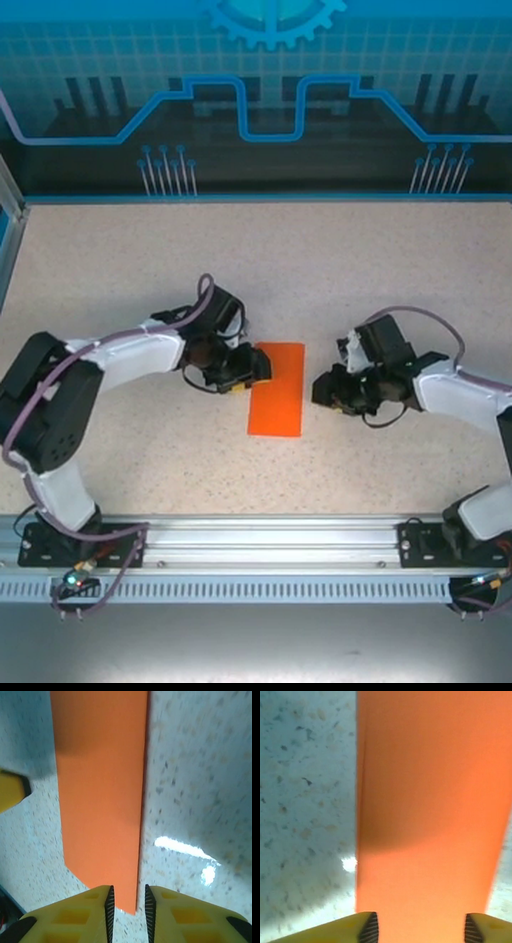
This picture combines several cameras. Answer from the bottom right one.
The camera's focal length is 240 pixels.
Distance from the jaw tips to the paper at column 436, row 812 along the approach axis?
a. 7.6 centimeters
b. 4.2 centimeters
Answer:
b
